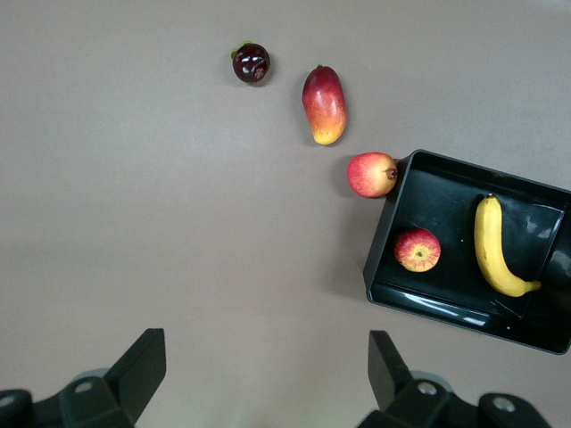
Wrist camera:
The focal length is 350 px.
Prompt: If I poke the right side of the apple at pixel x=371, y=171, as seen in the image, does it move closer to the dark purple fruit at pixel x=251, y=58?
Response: Yes

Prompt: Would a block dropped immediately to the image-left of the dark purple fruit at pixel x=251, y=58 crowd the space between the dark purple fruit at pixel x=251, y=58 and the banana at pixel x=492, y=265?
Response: No

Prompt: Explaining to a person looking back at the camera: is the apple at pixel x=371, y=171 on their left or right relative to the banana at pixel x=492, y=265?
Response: Right

